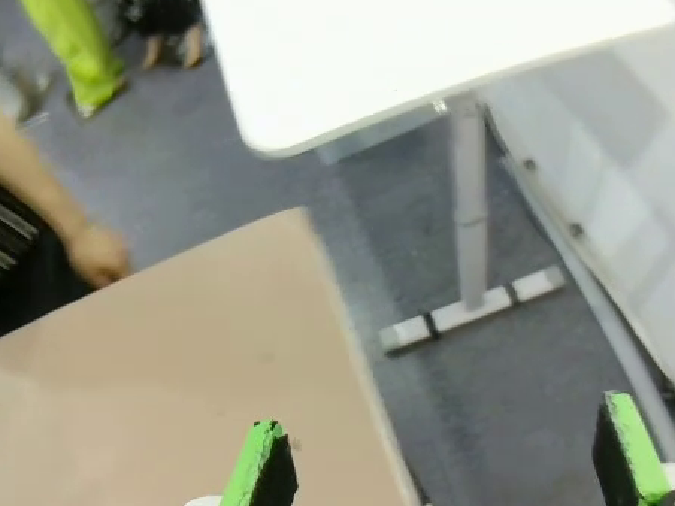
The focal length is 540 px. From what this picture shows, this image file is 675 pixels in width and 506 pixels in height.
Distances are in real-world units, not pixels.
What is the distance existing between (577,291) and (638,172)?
0.470 metres

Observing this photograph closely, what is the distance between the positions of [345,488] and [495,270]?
970 mm

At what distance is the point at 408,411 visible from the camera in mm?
1161

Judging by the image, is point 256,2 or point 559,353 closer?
point 256,2

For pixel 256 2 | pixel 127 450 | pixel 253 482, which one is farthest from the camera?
pixel 256 2

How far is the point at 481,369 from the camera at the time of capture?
3.856 feet

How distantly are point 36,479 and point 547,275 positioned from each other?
44.64 inches

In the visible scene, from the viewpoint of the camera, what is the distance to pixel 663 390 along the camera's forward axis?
1.006m

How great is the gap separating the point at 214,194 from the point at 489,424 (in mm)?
1051

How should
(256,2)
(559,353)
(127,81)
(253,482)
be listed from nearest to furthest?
(253,482)
(256,2)
(559,353)
(127,81)

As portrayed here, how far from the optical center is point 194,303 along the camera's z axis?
51.9 centimetres

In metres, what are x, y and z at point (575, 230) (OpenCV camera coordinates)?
(0.545, -0.059, 1.171)

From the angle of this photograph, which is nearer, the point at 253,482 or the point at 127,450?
the point at 253,482

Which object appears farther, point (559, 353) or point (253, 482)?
point (559, 353)

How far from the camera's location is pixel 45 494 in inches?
16.91

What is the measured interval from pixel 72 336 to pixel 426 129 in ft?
4.275

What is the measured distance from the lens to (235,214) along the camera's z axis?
5.205 ft

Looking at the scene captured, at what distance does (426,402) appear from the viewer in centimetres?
116.3

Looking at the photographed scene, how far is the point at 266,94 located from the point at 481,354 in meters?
0.853

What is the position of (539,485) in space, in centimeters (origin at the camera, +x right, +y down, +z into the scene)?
(42.5, 48.1, 101.2)

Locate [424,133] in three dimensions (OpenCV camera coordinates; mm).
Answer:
(261, -362, 1605)

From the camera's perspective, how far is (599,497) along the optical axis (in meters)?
0.972

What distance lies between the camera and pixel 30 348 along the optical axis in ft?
1.739
